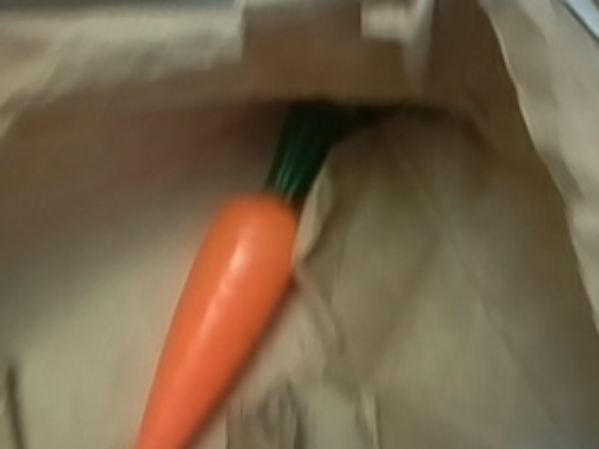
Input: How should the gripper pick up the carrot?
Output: Grip it gently around the thick part of its body, taking care not to catch the material around it.
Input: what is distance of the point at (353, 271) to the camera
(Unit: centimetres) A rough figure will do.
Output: 22 cm.
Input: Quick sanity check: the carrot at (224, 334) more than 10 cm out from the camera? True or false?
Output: True.
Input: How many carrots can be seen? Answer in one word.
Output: One
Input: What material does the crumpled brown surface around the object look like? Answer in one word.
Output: Paper
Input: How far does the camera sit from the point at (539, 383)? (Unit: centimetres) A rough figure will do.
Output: 23 cm.
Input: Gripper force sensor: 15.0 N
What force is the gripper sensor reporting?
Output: 15.0 N
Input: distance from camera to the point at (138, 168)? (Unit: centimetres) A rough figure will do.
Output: 23 cm.
